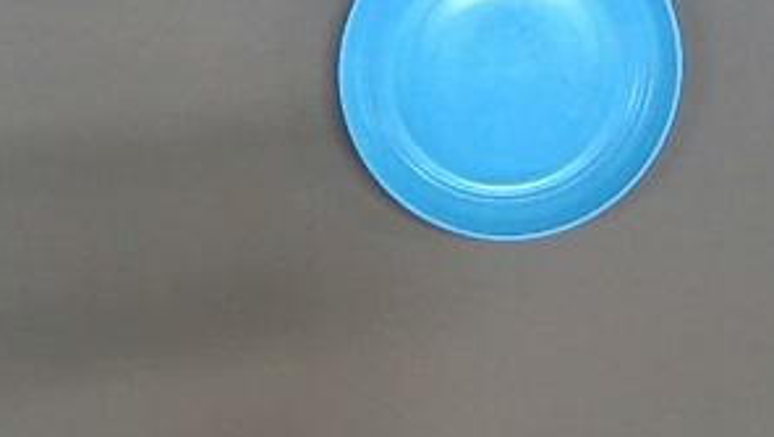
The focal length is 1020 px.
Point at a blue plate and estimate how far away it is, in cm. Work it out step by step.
Pixel: (508, 64)
Endpoints: (341, 69), (681, 69)
Apparent size = 681 - 341 = 340 px
True size: about 19.5 cm
Distance from the camera = focal length * true size / apparent size = 1020 * 19.5 / 340 = 58.5 cm
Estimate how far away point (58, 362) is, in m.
0.650
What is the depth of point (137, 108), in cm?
61.0
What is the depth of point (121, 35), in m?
0.599
